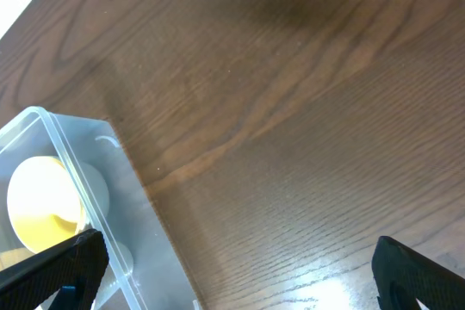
The container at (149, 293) is on the left or the right of the end effector?

left

tcp to the container along the approach axis, how far

about 18.1 cm

